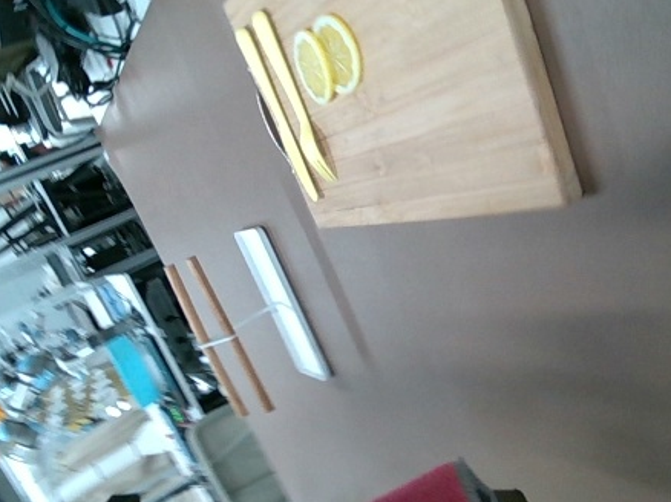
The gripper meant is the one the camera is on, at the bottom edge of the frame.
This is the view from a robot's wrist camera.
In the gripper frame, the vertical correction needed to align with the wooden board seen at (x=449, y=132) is 13.3 cm up.
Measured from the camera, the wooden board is 39.5 cm away.
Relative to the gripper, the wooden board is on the right.
